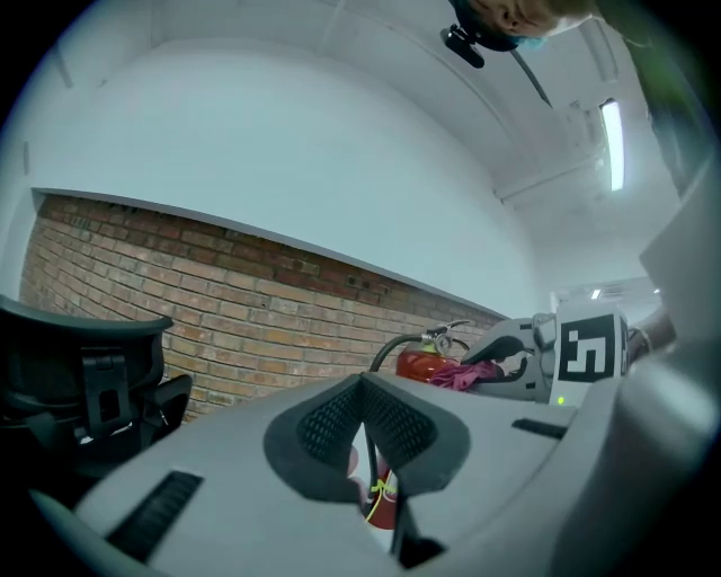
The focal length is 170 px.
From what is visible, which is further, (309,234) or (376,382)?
(309,234)

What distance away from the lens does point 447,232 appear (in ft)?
3.01

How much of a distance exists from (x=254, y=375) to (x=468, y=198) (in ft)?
5.71

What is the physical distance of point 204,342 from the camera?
49.1cm

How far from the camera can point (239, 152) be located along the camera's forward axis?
45.7cm

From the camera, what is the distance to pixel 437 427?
0.163 feet

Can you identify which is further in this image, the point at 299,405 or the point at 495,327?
the point at 495,327

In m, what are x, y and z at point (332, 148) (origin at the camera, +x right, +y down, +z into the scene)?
(-0.118, -0.638, 0.631)

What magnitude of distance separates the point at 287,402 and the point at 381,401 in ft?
0.17

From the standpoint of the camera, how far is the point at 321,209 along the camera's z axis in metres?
0.59

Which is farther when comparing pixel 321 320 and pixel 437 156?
pixel 437 156

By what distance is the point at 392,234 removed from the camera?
0.72 meters

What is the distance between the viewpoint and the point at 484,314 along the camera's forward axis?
1.30 m

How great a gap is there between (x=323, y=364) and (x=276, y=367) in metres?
0.20

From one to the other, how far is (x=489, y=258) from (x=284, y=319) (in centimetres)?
148.3

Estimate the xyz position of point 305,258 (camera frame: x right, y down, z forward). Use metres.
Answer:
(-0.226, -0.132, 0.696)

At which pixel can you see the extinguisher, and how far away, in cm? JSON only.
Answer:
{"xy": [424, 364], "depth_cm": 26.4}

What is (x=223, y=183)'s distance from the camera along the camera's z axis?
0.44m
